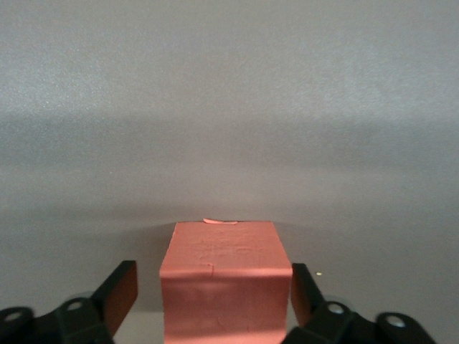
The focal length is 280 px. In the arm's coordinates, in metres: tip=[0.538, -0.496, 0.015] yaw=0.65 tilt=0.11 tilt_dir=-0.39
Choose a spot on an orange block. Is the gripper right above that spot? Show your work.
Orange block: pixel (224, 258)
Where the gripper would land: (214, 280)
Error right in the image ~ 0.006 m
Error up in the image ~ 0.028 m
Image right, in the arm's axes = (cos(yaw), sin(yaw)) = (cos(0.65), sin(0.65)) = (0.796, 0.605)
Image up, in the arm's axes = (-sin(yaw), cos(yaw)) = (-0.605, 0.796)
Move = error right * image right + error up * image up = 0.006 * (0.796, 0.605) + 0.028 * (-0.605, 0.796) = (-0.012, 0.026) m
New position = tip + move = (0.538, -0.496) + (-0.012, 0.026) = (0.526, -0.470) m
Length of the move = sqrt((-0.012)**2 + 0.026**2) = 0.029 m
Lined up (within 0.02 m)? 0.029 >= 0.02, so no
